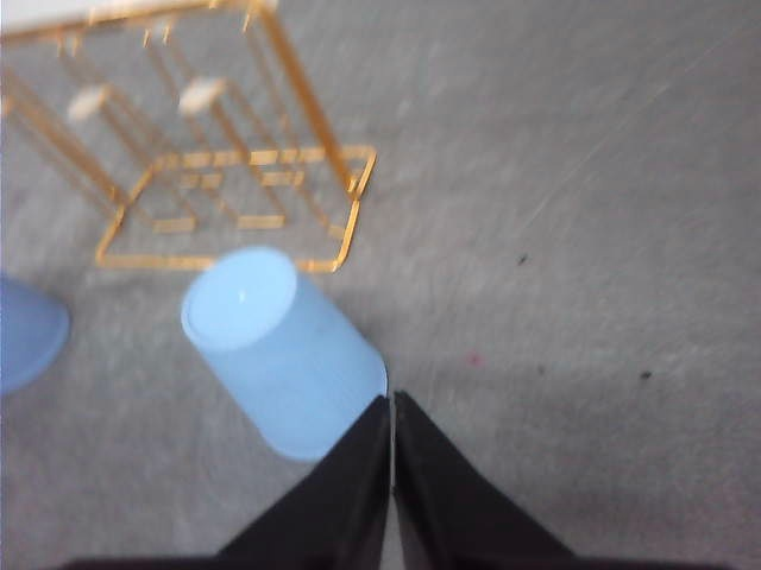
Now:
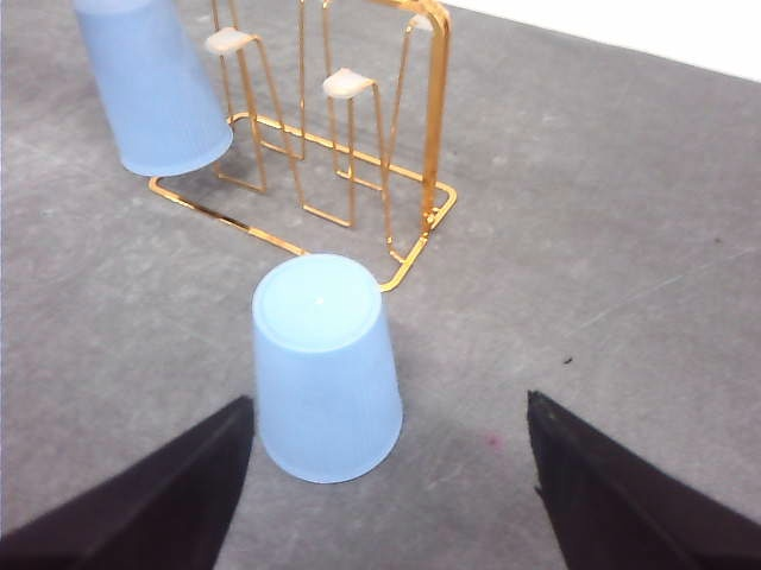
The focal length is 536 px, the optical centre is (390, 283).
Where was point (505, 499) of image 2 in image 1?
[501, 404]
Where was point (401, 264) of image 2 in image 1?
[342, 237]
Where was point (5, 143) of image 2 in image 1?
out of view
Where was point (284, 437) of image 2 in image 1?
[276, 428]
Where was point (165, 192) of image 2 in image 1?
[113, 262]
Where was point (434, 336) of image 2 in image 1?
[393, 288]
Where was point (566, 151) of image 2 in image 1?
[464, 71]
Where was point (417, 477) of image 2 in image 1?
hidden
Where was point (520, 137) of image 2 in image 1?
[417, 76]
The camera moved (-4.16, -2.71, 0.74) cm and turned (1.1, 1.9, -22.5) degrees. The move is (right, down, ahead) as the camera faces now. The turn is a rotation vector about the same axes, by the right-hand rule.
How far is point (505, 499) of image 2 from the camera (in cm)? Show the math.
Match in image 1: (501, 404)
Lens distortion: small
Corrected for the turn = (501, 404) rotated by (-1.1, -1.9, 22.5) degrees = (427, 444)
Disparity in x = 427 − 505 = -78 px
Pixels from centre = 427 − 390 = 37 px
Depth = (focal length × move right − pixels from centre × move ahead) ÷ disparity = (536 × (-4.16) − 37 × 0.74) ÷ (-78) = (-2229.76 − 27.38) ÷ (-78) = -2257.14 ÷ (-78) = 28.9 cm
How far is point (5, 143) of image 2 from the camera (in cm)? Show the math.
Match in image 1: out of view, so can't triangulate
Depth ≈ 47.5 cm
